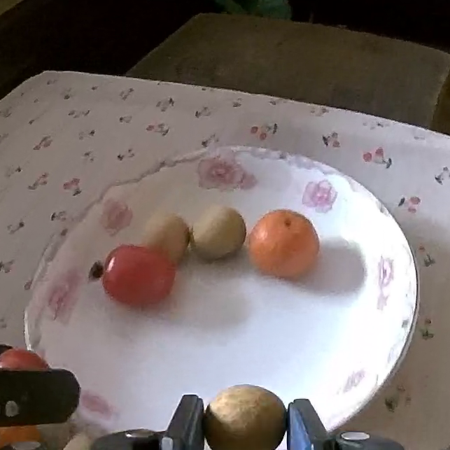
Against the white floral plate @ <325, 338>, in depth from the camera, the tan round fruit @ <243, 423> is closer.
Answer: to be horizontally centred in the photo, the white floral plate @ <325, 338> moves left.
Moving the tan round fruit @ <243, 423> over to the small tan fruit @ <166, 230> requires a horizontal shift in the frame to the left.
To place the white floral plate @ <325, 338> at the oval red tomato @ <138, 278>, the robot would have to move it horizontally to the left in the image.
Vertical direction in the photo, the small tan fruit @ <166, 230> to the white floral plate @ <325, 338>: down.
